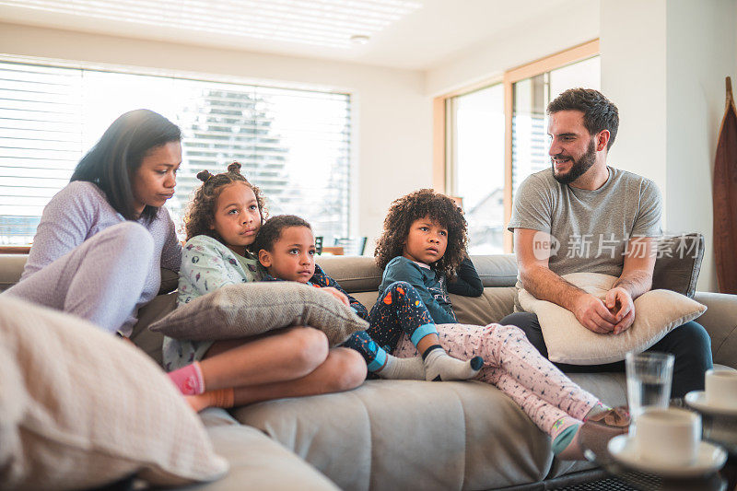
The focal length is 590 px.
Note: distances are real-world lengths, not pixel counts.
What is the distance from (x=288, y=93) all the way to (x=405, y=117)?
1.26 metres

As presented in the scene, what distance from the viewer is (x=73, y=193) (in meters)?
1.57

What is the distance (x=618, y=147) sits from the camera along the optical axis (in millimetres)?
3895

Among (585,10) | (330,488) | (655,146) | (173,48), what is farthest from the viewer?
(173,48)

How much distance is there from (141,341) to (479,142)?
478 centimetres

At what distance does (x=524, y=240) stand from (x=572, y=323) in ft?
1.36

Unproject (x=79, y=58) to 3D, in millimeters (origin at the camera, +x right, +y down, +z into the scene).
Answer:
(-2492, -1614, 5133)

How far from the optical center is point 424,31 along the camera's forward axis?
16.9 feet

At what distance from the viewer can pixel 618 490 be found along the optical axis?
1694 millimetres

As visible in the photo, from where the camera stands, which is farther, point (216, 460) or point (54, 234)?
point (54, 234)

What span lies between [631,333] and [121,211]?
1.48 metres

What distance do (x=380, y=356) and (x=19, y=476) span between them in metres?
1.09

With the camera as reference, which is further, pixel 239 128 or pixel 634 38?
pixel 239 128

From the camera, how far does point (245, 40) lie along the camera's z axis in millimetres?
5312

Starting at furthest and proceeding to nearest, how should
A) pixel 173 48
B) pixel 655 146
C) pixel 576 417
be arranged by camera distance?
pixel 173 48 > pixel 655 146 > pixel 576 417

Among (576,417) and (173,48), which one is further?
(173,48)

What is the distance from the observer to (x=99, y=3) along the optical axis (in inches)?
175

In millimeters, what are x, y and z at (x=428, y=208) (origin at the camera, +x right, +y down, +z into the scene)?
(220, -134, 2168)

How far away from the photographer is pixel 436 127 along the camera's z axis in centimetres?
638

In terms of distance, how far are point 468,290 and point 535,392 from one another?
0.79 metres

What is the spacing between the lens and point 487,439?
1438mm

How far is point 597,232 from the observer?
2.11 meters

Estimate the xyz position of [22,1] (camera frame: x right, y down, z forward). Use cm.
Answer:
(-259, -183, 445)
